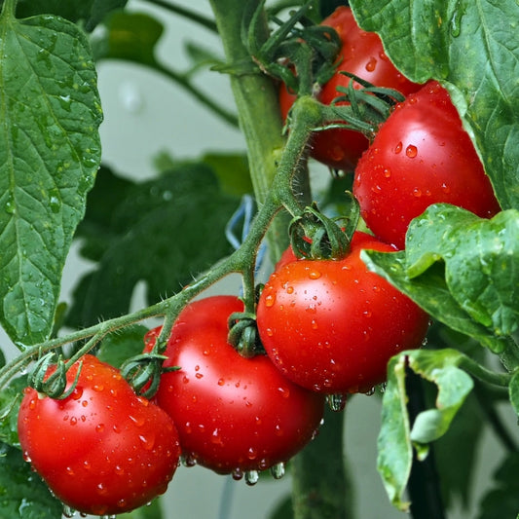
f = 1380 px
Question: Is the green leaf at pixel (x=153, y=241) in front of the tomato calyx at pixel (x=323, y=233), as seen from the camera? Write 1 for yes and 0 for no.
Answer: 0

Question: Is the separation between the point at (x=127, y=251) and the camera under 26 cm? Write 1 for yes and 0 for no.
Answer: 0

Question: Work out how far the tomato on the vine at pixel (x=231, y=395) is from the camera's viewpoint. Use a full sentence.
Answer: The camera depth at the tomato on the vine at pixel (x=231, y=395) is 45.2 cm.

Question: camera to the point at (x=274, y=295) distance pls
Tell me briefly.
Answer: The point at (x=274, y=295) sits 43.3 cm from the camera.

Question: Any idea how far the tomato calyx at pixel (x=323, y=233) is from the tomato on the vine at pixel (x=231, y=395)? Use a full sentence.
Answer: The Euclidean distance from the tomato calyx at pixel (x=323, y=233) to the tomato on the vine at pixel (x=231, y=395) measures 6.3 cm.

Question: Give the depth of the point at (x=35, y=352) relative to the camera. Use a full sentence.
Answer: The distance from the camera to the point at (x=35, y=352) is 45.4 cm.

